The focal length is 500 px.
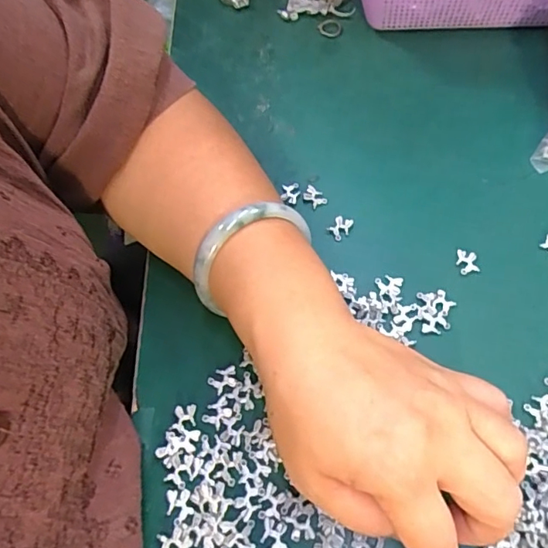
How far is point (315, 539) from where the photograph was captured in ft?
0.79

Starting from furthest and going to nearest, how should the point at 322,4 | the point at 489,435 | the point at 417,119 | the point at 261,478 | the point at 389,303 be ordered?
the point at 322,4, the point at 417,119, the point at 389,303, the point at 261,478, the point at 489,435

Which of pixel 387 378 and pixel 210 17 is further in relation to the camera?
pixel 210 17

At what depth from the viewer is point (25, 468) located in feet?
0.65

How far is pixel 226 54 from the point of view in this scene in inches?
15.68

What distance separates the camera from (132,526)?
0.24 m

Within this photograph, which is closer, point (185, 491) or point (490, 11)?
point (185, 491)

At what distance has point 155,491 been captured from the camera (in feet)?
0.85

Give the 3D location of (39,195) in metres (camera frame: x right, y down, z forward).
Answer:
(-0.112, -0.038, 0.243)

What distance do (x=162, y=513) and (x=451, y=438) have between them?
147 mm

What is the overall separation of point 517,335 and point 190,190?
19.7 centimetres

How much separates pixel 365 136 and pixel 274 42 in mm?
123

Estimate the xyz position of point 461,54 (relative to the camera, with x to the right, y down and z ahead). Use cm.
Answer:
(15.0, -17.6, 38.1)

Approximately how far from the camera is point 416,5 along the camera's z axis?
360 millimetres

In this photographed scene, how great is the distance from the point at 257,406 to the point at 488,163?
0.22 m

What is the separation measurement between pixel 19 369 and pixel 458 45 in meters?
0.38

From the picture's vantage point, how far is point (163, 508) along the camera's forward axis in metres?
0.26

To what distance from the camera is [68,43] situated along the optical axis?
248 mm

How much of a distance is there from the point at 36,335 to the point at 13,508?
62mm

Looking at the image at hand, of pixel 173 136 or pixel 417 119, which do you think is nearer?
pixel 173 136

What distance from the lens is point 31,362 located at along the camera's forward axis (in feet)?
0.66

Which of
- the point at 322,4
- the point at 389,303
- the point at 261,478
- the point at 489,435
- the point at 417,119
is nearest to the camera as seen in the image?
the point at 489,435

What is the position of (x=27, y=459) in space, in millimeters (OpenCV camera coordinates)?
(-93, 69, 198)
